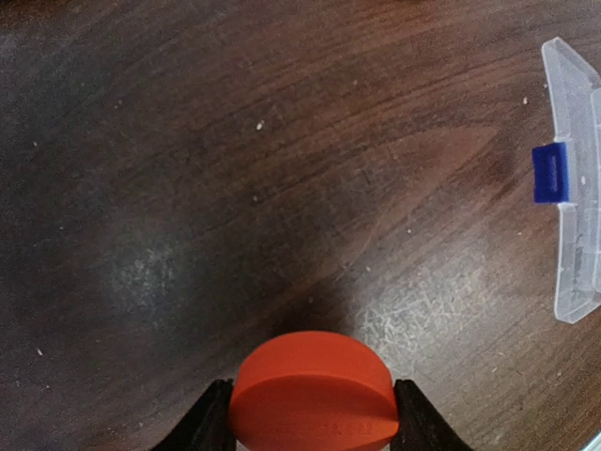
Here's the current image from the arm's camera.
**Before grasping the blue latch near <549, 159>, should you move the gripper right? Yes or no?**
Yes

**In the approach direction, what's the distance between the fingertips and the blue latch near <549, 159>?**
4.6 cm

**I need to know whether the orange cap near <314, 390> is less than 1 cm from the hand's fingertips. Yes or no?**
No

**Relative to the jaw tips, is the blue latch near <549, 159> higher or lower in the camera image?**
Higher

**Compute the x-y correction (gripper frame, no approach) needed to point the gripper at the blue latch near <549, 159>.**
Right 10.0 cm / up 7.3 cm

